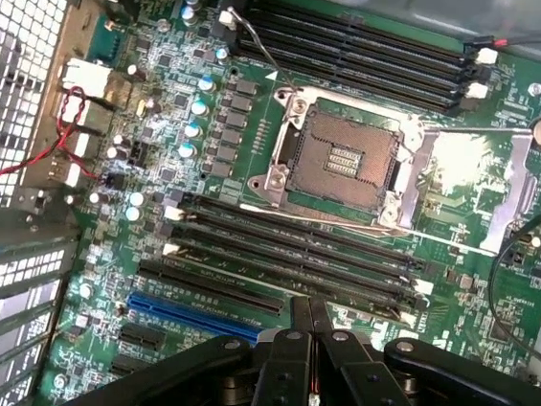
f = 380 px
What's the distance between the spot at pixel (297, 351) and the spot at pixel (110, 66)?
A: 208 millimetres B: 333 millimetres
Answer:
A: 208 millimetres
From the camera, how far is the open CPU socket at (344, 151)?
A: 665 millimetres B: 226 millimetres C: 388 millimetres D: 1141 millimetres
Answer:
B: 226 millimetres
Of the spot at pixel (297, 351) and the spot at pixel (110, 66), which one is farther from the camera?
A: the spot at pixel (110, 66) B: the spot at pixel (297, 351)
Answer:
A: the spot at pixel (110, 66)
